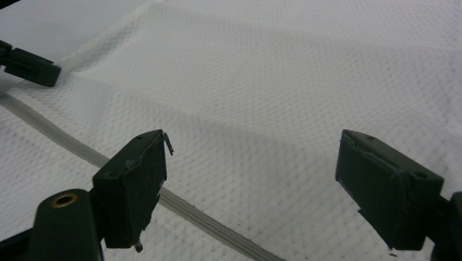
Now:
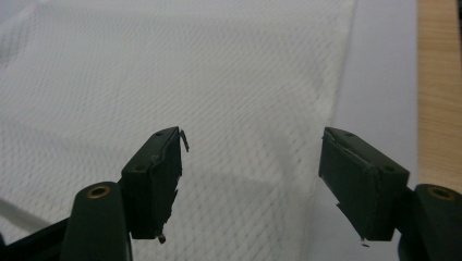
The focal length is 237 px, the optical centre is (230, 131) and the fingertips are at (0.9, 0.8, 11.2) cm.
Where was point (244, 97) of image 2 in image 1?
[365, 109]
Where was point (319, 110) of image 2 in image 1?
[452, 132]
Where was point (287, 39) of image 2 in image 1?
[408, 65]
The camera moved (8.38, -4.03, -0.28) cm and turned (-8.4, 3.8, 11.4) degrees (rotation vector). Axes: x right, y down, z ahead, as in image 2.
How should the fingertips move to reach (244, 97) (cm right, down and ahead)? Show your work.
In image 1: (365, 109)
Lens distortion: small
Without the rotation = (365, 109) rotated by (8.4, -3.8, -11.4) degrees = (339, 50)
Parallax in x = 339 - 244 = 95 px
Pixels from centre = 339 - 230 = 109 px
Depth = (focal length * move right - pixels from centre * move ahead) / parallax = (237 * 8.38 - 109 * (-0.28)) / 95 = (1986.06 - (-30.52)) / 95 = 2016.58 / 95 = 21.2 cm
Right of the camera = (x - centre x) * depth / focal length = (244 - 230) * 21.2 / 237 = 1.3 cm
Down from the camera = (y - centre y) * depth / focal length = (97 - 131) * 21.2 / 237 = -3.0 cm
Offset = (right, down, depth) - fingertips = (1.3, -3.0, 21.2) - (0.9, 0.8, 11.2) = (0.4, -3.8, 10.0) cm
Would closing now pinch that exact spot? no
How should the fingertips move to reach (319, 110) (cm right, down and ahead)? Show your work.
In image 1: (452, 132)
Lens distortion: small
Without the rotation = (452, 132) rotated by (8.4, -3.8, -11.4) degrees = (422, 57)
Parallax in x = 422 - 319 = 103 px
Pixels from centre = 422 - 230 = 192 px
Depth = (focal length * move right - pixels from centre * move ahead) / parallax = (237 * 8.38 - 192 * (-0.28)) / 103 = (1986.06 - (-53.76)) / 103 = 2039.82 / 103 = 19.8 cm
Right of the camera = (x - centre x) * depth / focal length = (319 - 230) * 19.8 / 237 = 7.4 cm
Down from the camera = (y - centre y) * depth / focal length = (110 - 131) * 19.8 / 237 = -1.8 cm
Offset = (right, down, depth) - fingertips = (7.4, -1.8, 19.8) - (0.9, 0.8, 11.2) = (6.5, -2.6, 8.6) cm
Would closing now pinch that exact spot? no
